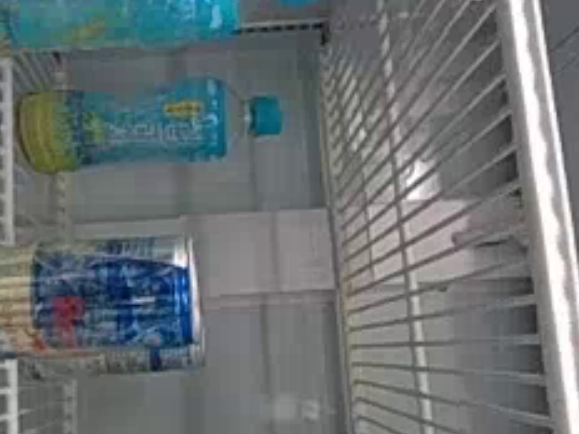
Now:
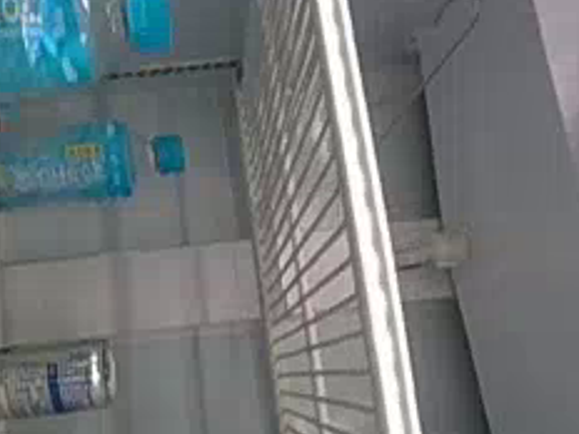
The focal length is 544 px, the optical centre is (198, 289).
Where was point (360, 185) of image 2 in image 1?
[540, 147]
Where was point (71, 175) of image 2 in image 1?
[168, 133]
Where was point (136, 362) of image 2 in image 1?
[206, 328]
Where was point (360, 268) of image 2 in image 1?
[537, 231]
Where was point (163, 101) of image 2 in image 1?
[241, 63]
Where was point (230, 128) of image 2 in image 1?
[309, 94]
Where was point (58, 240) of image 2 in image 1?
[131, 201]
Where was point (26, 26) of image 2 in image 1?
out of view
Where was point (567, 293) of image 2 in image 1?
out of view
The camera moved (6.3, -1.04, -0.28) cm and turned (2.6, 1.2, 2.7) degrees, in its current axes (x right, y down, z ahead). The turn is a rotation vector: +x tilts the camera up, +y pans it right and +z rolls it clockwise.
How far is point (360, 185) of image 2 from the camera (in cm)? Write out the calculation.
Same point in image 1: (540, 147)
Lens distortion: small
Corrected for the turn = (540, 147) rotated by (-2.6, -1.2, -2.7) degrees = (514, 159)
Disparity in x = 514 - 360 = 154 px
Pixels from centre = 514 - 198 = 316 px
Depth = (focal length * move right - pixels from centre * move ahead) / disparity = (544 * 6.3 - 316 * (-0.28)) / 154 = (3427.2 - (-88.48)) / 154 = 3515.68 / 154 = 22.8 cm
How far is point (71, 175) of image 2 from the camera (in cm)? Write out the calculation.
Same point in image 1: (168, 133)
Lens distortion: small
Corrected for the turn = (168, 133) rotated by (-2.6, -1.2, -2.7) degrees = (150, 161)
Disparity in x = 150 - 71 = 79 px
Pixels from centre = 150 - 198 = -48 px
Depth = (focal length * move right - pixels from centre * move ahead) / disparity = (544 * 6.3 - (-48) * (-0.28)) / 79 = (3427.2 - 13.44) / 79 = 3413.76 / 79 = 43.2 cm
